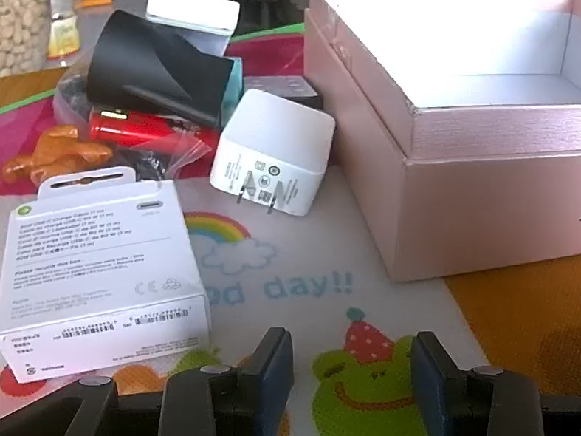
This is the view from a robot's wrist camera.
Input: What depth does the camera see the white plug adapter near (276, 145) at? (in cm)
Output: 22.8 centimetres.
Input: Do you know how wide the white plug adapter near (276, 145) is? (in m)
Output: 0.045 metres.
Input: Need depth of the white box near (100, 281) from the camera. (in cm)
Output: 16.0 centimetres.
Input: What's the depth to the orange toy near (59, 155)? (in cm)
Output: 21.9 centimetres.
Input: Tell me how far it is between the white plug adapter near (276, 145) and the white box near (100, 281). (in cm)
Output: 9.7 centimetres.
